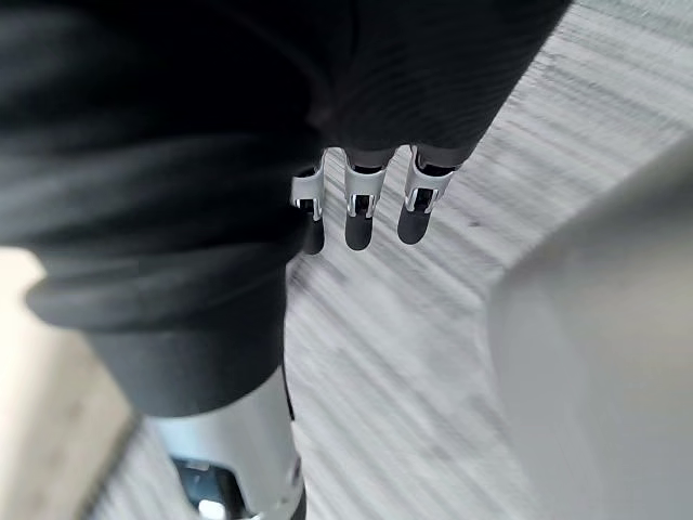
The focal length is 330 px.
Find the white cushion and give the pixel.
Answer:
[606, 359]

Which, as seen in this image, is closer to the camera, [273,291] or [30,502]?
[273,291]

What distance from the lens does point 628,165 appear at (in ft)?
1.54

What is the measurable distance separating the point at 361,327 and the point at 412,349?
4.58 inches

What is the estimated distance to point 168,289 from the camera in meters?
0.05

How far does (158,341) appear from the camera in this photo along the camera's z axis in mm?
56

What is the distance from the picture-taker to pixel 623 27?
1.555 feet

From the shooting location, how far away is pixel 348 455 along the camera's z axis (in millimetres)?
713

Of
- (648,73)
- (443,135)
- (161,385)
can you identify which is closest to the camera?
(161,385)

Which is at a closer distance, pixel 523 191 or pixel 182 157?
pixel 182 157

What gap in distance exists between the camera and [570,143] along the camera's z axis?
50.9cm

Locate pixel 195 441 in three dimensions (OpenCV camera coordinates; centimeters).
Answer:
(-2.8, 3.3, 6.5)

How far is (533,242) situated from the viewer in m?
0.53

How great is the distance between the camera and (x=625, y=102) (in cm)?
47.3

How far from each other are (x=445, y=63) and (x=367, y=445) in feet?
2.45

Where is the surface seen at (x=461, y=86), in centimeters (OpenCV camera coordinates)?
(2.6, -3.9, 6.8)

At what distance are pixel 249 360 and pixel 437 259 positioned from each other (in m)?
0.59

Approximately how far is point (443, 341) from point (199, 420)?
1.966 ft
